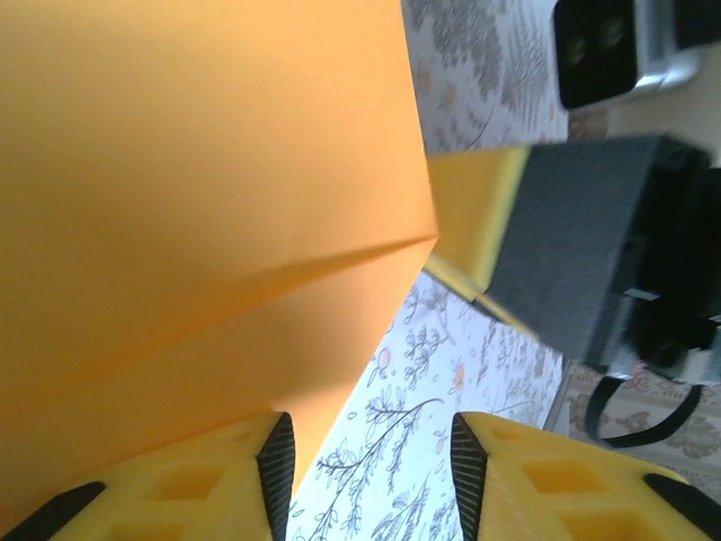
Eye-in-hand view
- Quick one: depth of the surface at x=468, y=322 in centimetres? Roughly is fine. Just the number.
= 27
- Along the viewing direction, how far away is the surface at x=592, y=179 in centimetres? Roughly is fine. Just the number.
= 10
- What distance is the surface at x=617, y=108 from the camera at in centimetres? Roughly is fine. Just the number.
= 16
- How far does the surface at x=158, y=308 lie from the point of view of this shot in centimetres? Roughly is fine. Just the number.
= 7
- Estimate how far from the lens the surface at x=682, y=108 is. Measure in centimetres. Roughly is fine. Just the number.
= 14
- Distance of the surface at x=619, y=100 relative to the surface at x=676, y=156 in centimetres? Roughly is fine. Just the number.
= 5
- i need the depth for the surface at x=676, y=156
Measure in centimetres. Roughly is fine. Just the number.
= 11
